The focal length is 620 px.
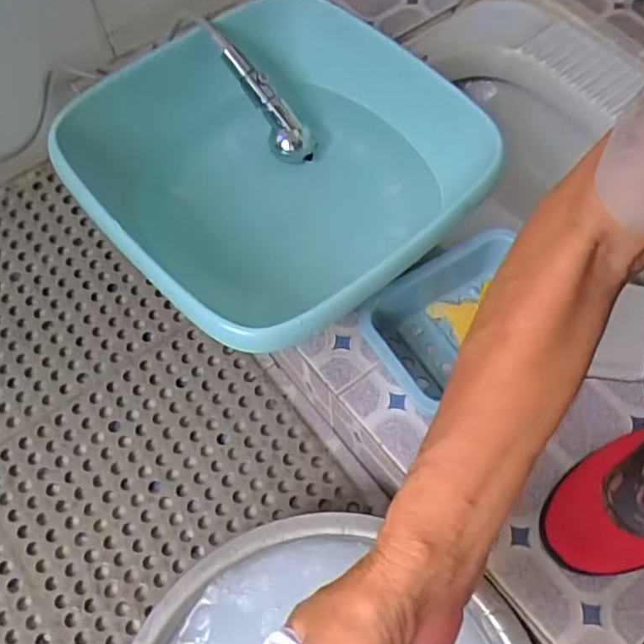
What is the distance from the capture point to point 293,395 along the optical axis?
658 mm

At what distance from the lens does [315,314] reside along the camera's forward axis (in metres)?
0.454

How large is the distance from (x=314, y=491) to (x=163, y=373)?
0.206 m

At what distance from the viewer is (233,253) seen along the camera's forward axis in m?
0.654

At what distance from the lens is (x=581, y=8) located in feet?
2.604

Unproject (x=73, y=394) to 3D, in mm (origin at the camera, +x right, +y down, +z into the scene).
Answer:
(-258, 76, 657)

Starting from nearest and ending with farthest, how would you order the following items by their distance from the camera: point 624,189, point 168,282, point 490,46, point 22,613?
point 624,189 < point 168,282 < point 22,613 < point 490,46

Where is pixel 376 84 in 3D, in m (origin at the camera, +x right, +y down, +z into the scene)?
(0.054, -0.232, 0.619)

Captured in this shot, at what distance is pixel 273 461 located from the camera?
62.0cm

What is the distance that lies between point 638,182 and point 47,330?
0.599m

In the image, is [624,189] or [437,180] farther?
[437,180]

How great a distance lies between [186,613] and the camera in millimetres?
482

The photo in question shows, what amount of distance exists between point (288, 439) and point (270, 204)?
0.240 metres

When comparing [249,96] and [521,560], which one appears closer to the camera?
[521,560]

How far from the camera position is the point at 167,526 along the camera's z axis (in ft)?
1.952

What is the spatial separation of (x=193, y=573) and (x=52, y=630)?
0.169 metres

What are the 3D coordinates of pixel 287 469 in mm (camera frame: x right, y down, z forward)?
(-34, 147, 616)

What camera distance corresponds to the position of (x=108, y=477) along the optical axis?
61.8 cm

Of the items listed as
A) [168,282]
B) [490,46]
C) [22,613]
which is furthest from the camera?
[490,46]

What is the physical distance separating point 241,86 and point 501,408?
0.434 m

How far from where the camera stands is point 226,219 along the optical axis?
0.649m

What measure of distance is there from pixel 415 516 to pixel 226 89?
463mm

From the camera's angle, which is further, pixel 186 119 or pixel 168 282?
pixel 186 119
